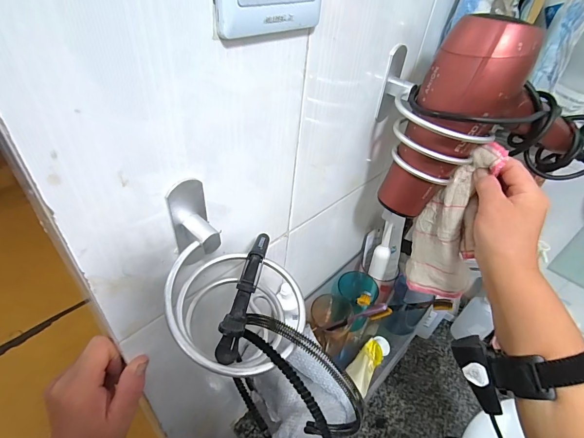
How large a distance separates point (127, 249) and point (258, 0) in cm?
18.0

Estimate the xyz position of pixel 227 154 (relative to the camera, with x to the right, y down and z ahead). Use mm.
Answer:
(-50, -50, 253)

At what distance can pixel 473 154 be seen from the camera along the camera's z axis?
13.92 inches

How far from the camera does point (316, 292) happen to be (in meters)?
0.542

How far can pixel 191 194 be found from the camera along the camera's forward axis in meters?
0.245

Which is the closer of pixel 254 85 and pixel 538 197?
pixel 254 85

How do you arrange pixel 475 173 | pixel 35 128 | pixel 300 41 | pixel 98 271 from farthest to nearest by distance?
1. pixel 475 173
2. pixel 300 41
3. pixel 98 271
4. pixel 35 128

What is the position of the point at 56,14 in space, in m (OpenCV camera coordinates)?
(-0.099, -0.086, 0.140)

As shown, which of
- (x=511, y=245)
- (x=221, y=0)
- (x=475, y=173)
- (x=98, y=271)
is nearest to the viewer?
(x=221, y=0)

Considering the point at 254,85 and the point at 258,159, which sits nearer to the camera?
the point at 254,85

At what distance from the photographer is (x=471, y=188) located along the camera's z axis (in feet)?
1.206

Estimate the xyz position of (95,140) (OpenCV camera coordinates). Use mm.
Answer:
(-104, -42, 176)

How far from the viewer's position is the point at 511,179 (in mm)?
340

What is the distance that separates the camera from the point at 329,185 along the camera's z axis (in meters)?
0.404

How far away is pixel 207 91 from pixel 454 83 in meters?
0.232

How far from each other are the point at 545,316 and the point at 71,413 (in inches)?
16.46

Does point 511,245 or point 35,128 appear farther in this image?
point 511,245

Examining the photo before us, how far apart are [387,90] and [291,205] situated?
0.557 feet

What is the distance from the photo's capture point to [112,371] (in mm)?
316

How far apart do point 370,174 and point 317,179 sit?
12.5 centimetres

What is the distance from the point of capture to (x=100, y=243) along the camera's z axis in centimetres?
21.2

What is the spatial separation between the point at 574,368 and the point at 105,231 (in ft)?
1.248

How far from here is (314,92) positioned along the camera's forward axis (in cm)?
29.0
